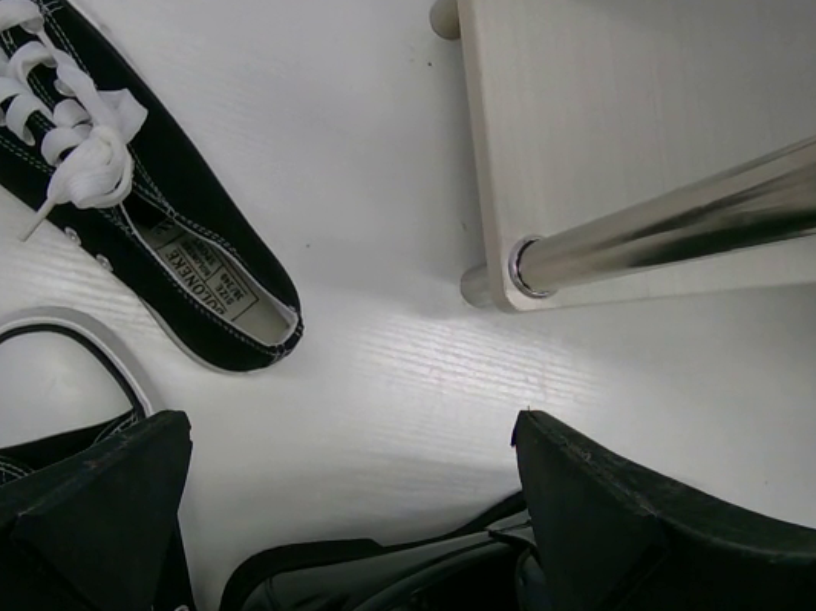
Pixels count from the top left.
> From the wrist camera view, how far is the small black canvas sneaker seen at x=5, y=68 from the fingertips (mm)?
About 214 mm from the small black canvas sneaker seen at x=5, y=68.
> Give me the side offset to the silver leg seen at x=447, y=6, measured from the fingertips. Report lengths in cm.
Best guess: 4.7 cm right.
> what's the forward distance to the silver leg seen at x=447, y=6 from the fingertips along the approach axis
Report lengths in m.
Something like 0.270 m.
